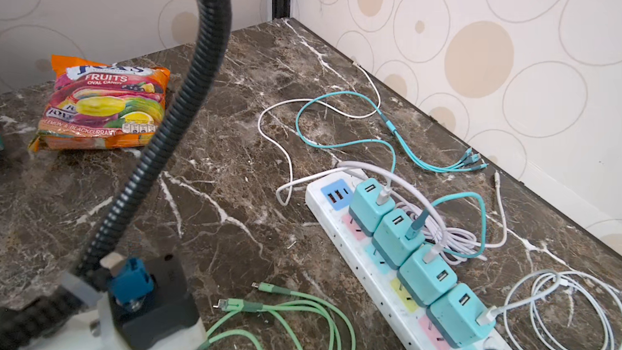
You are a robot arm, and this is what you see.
Which side edge, left or right, would the plug near (456, 312) leave the frame through if it took the shortest horizontal path out? Answer: right
Starting from the centre of the picture, which direction leads toward the plug near (456, 312), right or left? Answer: right
